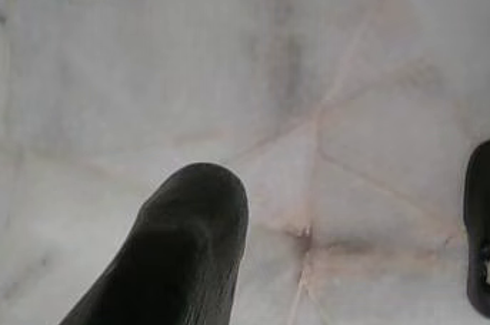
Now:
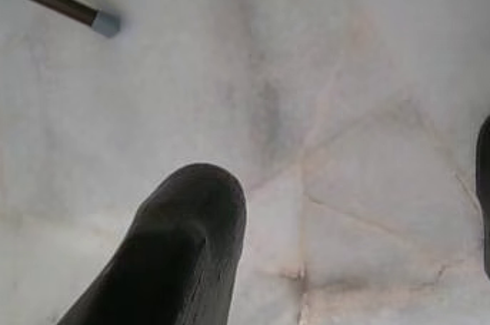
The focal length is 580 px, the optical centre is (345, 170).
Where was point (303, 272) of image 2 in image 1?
[308, 231]
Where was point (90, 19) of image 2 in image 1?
out of view
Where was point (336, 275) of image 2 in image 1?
[341, 236]
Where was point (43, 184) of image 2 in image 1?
[51, 121]
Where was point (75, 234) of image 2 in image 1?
[77, 174]
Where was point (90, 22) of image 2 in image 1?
out of view
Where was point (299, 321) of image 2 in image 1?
[299, 280]
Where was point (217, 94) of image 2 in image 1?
[240, 44]
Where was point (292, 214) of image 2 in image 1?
[302, 171]
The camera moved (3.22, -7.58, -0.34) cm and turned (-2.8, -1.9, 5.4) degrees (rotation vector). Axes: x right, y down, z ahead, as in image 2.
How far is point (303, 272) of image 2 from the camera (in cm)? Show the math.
In image 1: (308, 231)
Lens distortion: small
Corrected for the turn = (308, 231) rotated by (2.8, 1.9, -5.4) degrees = (332, 205)
Shift in y = 205 - 272 = -67 px
Pixels from centre = 205 - 170 = 35 px
Depth = (focal length * move down - pixels from centre * move ahead) / shift = (580 * (-7.58) - 35 * (-0.34)) / (-67) = (-4396.4 - (-11.9)) / (-67) = -4384.5 / (-67) = 65.4 cm
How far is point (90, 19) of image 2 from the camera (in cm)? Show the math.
In image 1: out of view, so can't triangulate
Estimated depth ~ 61.6 cm
